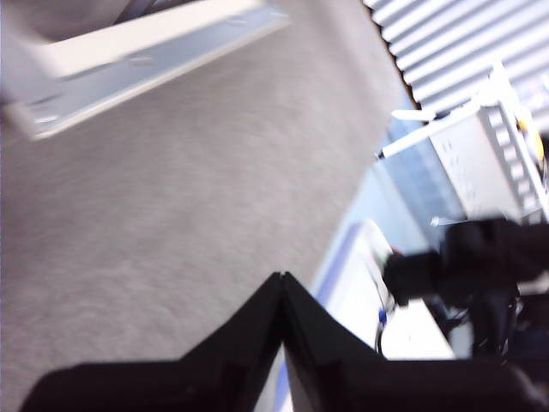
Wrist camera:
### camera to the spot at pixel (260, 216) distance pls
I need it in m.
I'd estimate 0.351 m.

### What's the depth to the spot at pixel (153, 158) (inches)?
Maybe 11.1 in.

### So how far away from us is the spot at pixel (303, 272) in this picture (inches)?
The depth is 14.8 in.

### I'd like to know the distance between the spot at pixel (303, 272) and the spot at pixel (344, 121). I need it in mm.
Around 242 mm.

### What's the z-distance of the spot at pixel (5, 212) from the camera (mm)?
Looks like 204 mm.

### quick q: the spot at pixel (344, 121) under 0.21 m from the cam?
No.

